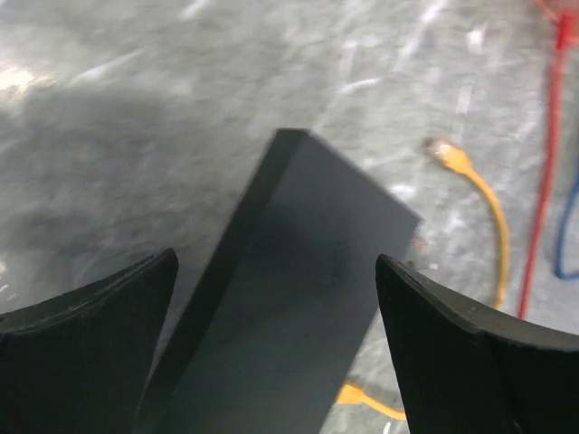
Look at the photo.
larger camera distance the point at [368, 77] or the point at [86, 102]: The point at [368, 77]
the point at [324, 234] or the point at [433, 400] in front: The point at [433, 400]
sensor-to-point at [26, 228] distance: 12 centimeters
the point at [385, 63] depth from viewpoint: 20 centimeters
the point at [500, 135] depth from viewpoint: 28 centimeters
true distance the point at [368, 77] to the point at [26, 228]: 17 centimeters
the point at [86, 102] / the point at [500, 135] distance: 28 centimeters
